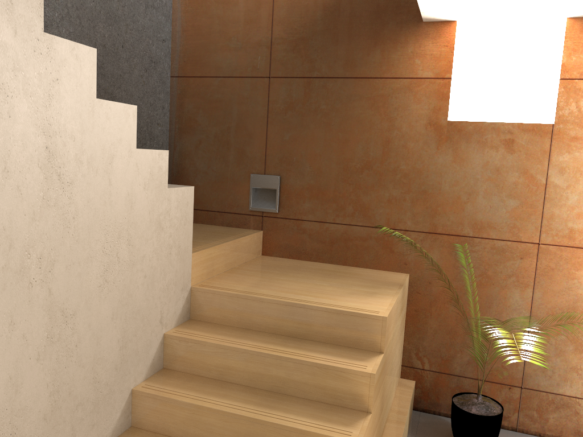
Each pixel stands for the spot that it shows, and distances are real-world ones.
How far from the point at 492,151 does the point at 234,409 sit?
2132 mm

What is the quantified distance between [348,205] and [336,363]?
1.38m

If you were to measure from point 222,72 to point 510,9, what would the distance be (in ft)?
6.21

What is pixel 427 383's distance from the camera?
11.0ft

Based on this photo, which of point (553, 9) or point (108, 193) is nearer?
point (108, 193)

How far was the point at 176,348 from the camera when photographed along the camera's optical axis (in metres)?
2.48

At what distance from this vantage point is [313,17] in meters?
3.36

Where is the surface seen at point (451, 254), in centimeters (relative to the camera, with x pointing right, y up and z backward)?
(102, -23, -322)

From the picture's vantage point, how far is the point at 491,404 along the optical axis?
2916mm

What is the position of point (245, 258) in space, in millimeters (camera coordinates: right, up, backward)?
(-310, -264, -3371)

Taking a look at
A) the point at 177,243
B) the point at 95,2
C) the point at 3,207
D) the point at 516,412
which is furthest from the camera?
the point at 516,412

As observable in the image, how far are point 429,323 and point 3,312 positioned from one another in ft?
8.30

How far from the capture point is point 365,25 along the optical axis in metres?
3.25

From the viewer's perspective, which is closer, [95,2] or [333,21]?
[95,2]

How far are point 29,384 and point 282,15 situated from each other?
8.92 ft

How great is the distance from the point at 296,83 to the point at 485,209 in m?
1.49

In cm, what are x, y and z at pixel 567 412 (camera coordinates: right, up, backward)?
(169, -119, -309)

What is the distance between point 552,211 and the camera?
9.87ft

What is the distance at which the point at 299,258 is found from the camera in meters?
3.56

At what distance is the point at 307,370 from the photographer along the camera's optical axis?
2269 mm

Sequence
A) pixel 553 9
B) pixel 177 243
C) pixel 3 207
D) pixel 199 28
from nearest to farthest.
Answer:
pixel 3 207, pixel 177 243, pixel 553 9, pixel 199 28

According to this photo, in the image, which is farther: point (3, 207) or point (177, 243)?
point (177, 243)

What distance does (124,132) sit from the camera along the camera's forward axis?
2071mm
